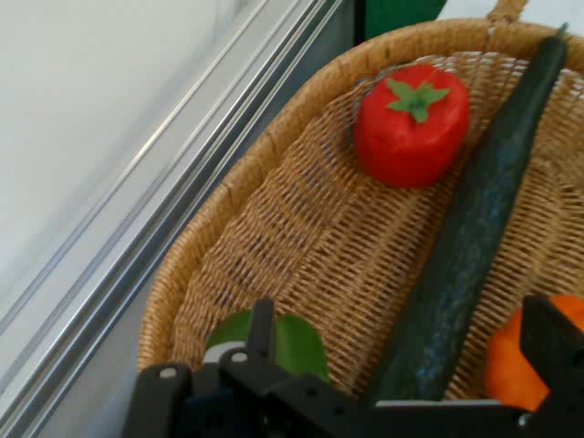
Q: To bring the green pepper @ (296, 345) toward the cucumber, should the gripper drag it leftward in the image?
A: no
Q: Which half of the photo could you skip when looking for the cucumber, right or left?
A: left
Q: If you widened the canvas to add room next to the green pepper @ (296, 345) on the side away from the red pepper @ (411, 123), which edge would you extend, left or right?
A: left
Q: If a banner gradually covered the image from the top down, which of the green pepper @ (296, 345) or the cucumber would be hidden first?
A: the cucumber
